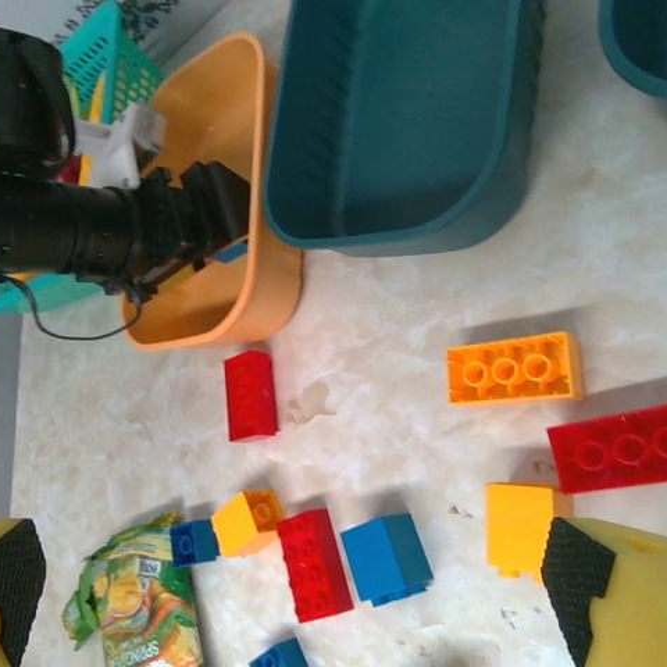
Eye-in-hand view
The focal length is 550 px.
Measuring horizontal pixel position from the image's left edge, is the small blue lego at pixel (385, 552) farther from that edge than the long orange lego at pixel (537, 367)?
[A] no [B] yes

A

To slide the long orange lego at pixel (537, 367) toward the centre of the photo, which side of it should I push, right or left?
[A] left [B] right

B

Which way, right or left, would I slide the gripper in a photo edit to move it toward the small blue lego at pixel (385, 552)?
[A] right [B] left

A

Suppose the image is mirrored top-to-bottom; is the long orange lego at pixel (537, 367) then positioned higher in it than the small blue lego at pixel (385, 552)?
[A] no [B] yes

A

